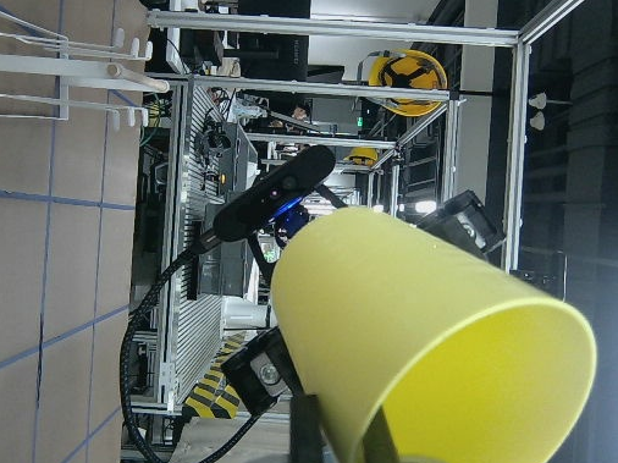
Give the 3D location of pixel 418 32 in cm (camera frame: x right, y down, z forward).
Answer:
(24.8, -45.2, 129.0)

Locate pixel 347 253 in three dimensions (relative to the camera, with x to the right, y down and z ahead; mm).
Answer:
(12, 7, 173)

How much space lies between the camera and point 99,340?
3.830ft

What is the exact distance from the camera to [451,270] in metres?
0.150

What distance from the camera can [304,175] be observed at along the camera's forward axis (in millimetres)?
339

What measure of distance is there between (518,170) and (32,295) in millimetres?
999

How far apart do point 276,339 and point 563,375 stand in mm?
136

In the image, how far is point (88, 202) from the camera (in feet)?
3.502

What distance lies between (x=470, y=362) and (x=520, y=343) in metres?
0.024

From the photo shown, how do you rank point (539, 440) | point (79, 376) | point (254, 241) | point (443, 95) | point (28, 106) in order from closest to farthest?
point (539, 440) < point (254, 241) < point (28, 106) < point (79, 376) < point (443, 95)

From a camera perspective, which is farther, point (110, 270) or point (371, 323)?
point (110, 270)

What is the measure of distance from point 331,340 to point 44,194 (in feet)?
2.781

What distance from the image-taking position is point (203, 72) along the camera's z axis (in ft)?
6.903

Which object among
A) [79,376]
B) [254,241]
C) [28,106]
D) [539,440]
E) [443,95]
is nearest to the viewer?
[539,440]

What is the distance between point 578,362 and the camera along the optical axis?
0.166 metres

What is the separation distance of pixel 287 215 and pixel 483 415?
18.3 centimetres

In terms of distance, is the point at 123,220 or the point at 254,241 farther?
the point at 123,220

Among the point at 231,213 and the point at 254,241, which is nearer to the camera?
the point at 231,213

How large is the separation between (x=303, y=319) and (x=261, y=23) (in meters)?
1.258

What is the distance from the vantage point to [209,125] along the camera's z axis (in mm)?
2166

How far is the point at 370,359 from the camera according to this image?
133mm

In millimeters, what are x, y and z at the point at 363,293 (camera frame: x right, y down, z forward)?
(14, 17, 151)

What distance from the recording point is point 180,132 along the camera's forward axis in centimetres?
188.9
